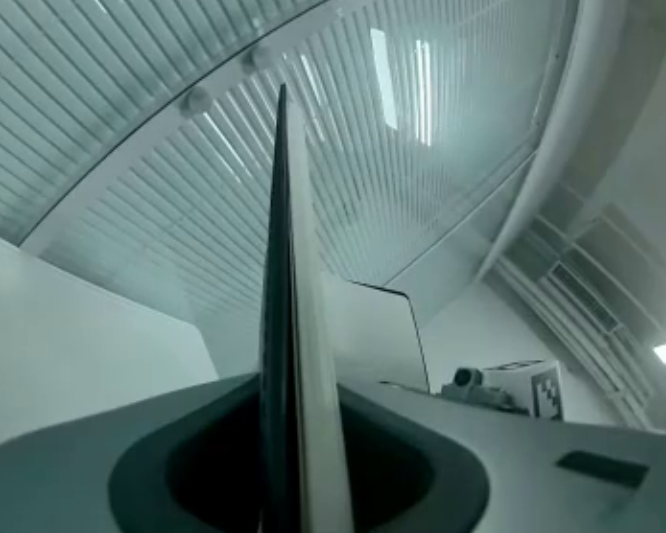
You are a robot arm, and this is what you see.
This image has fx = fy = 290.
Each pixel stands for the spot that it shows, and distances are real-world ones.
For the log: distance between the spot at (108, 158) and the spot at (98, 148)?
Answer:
Around 0.8 inches.
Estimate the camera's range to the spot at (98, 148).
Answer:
Around 11.7 inches.
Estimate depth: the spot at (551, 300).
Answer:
Around 132.9 inches.
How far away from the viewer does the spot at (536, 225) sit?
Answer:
Around 138.9 inches.
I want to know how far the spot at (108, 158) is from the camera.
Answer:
Around 12.4 inches.
